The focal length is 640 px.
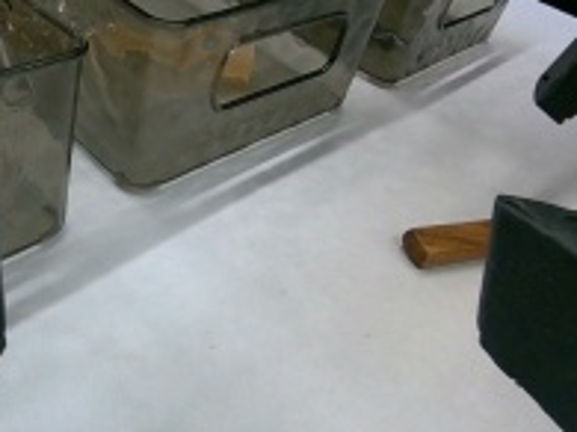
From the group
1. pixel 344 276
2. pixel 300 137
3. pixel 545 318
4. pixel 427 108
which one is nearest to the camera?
pixel 545 318

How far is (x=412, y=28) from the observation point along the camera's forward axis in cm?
36.4

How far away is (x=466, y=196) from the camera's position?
0.32m

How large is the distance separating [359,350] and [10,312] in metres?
0.12

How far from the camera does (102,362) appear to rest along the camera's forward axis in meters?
0.19

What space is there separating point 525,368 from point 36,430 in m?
0.13

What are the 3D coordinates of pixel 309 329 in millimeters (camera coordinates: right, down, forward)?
(6, 39, 229)

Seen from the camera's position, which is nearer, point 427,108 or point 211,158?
point 211,158

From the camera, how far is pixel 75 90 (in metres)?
0.19

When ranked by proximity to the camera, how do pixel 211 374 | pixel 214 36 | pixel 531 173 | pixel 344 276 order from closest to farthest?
pixel 211 374, pixel 214 36, pixel 344 276, pixel 531 173

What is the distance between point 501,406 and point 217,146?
145 millimetres

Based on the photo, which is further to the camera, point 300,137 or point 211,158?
point 300,137

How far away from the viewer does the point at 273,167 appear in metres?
0.30

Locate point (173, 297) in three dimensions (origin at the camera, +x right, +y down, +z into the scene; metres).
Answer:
(-0.041, 0.028, 0.222)

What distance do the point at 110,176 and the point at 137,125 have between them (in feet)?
0.11

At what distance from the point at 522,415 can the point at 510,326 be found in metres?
0.14

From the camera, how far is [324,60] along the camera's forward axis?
13.54 inches

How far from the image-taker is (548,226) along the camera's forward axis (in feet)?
0.31

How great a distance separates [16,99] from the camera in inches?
6.67

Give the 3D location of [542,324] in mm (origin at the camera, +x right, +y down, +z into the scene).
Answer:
(34, 15, 94)

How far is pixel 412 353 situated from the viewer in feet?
0.77

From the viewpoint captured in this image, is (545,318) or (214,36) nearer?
(545,318)

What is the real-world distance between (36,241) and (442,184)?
0.642 ft
